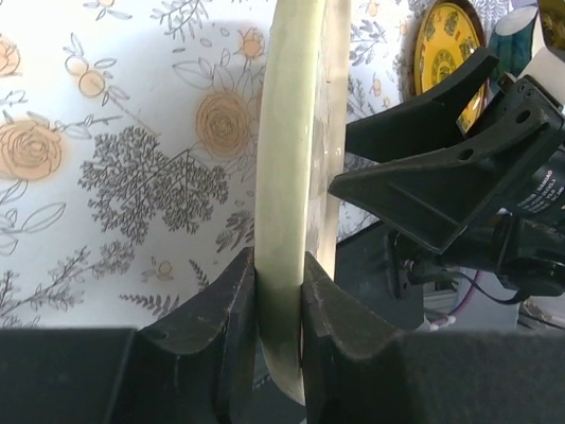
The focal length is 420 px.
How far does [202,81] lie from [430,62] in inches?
10.20

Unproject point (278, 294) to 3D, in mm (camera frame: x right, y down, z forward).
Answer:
(-1, 24, 120)

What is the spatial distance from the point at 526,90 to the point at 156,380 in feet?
0.86

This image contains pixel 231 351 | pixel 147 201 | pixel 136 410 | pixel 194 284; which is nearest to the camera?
pixel 136 410

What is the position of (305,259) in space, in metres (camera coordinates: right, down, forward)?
(0.007, 0.015, 0.130)

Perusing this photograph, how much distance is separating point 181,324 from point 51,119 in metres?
0.15

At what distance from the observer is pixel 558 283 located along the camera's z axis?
1.104ft

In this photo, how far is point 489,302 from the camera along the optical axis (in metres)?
0.56

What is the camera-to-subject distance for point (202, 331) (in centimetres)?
7.8

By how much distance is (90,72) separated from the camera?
19.5 cm

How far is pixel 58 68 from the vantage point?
18.6 centimetres

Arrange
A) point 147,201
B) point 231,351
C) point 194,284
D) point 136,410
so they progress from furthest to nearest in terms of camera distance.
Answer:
1. point 194,284
2. point 147,201
3. point 231,351
4. point 136,410

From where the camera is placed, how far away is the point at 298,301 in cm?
12.0

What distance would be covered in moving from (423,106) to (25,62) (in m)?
0.24

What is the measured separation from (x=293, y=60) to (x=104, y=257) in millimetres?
146

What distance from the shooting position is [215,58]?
9.48 inches

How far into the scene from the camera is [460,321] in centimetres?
50.6

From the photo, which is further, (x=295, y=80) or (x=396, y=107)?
(x=396, y=107)

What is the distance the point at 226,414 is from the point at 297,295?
60 mm

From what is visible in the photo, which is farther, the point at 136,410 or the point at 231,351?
the point at 231,351

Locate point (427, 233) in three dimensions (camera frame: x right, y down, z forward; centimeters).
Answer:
(9.0, 1.4, 25.9)

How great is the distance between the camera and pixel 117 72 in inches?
8.01

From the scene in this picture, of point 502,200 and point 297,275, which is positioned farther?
point 502,200
